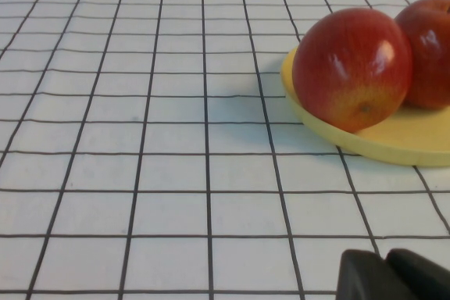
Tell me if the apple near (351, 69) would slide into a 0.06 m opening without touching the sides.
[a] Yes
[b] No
[b] No
